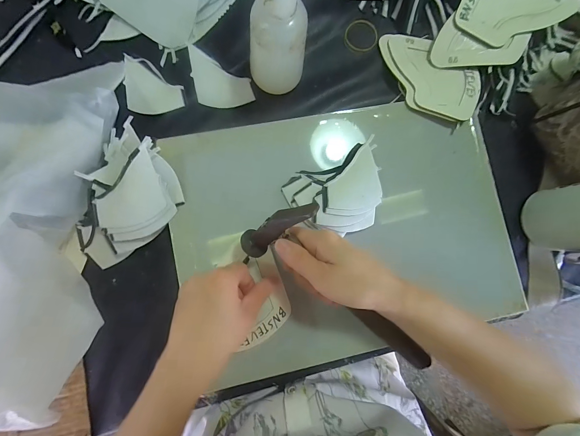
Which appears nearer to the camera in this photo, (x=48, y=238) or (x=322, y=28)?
(x=48, y=238)

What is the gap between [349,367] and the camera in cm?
37.6

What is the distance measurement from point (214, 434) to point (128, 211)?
279 mm

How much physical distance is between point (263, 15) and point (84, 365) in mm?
409

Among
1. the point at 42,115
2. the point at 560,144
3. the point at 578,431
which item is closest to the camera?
the point at 578,431

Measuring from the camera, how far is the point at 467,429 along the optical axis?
1064 mm

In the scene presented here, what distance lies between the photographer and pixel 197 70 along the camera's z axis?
1.074 feet

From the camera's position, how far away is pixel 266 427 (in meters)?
0.274

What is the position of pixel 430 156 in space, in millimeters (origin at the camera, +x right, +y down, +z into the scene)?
(185, -81, 350)

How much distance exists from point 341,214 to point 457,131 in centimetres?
19.4

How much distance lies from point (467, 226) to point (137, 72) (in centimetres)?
45.5

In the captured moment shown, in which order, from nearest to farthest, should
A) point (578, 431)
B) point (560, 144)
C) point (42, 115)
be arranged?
point (578, 431) < point (42, 115) < point (560, 144)

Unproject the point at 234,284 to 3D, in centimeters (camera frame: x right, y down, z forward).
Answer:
(-5.3, 6.4, 25.5)

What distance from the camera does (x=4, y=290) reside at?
0.723ft

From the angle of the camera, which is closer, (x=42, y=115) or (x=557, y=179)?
(x=42, y=115)

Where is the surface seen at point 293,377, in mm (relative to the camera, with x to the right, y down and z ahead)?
(5, 196, 327)

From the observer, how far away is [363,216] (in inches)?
12.18

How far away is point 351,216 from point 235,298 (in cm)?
15.5

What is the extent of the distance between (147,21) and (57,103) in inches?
6.27

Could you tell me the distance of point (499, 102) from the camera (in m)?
0.362

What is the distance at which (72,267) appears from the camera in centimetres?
29.4

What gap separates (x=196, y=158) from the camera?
1.018ft

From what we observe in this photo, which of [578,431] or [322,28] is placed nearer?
[578,431]
